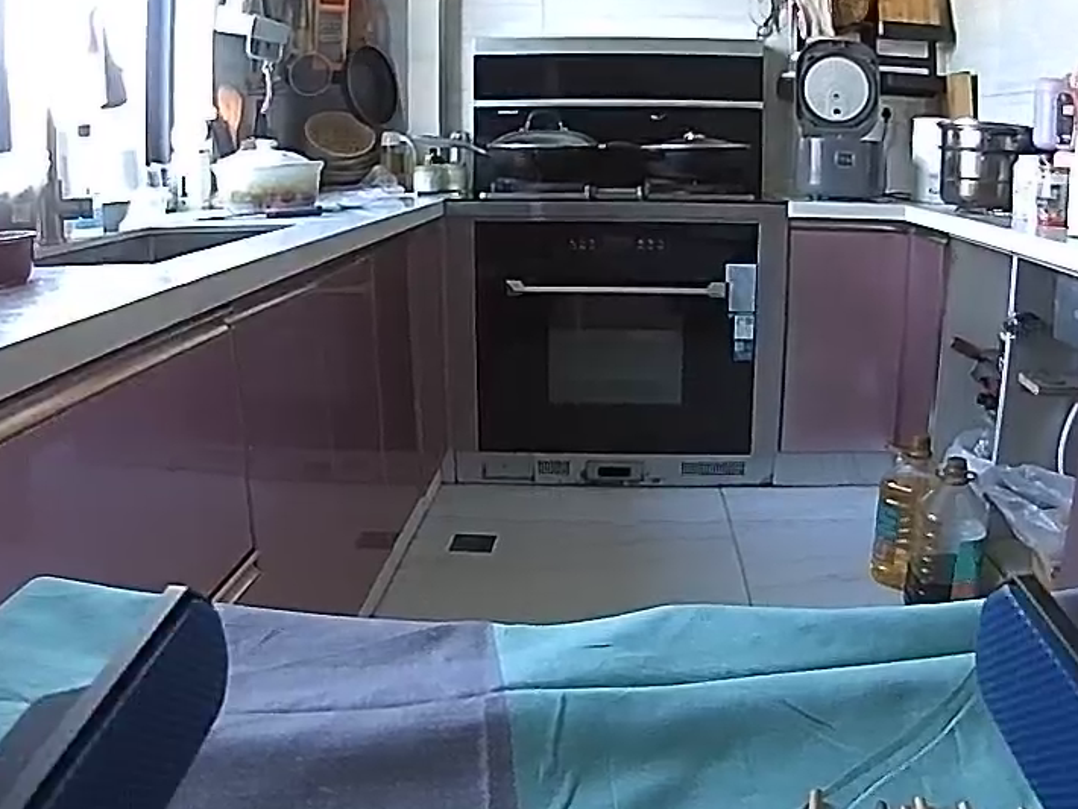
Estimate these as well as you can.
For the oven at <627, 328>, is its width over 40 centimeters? yes
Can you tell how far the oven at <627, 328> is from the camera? about 2479 millimeters
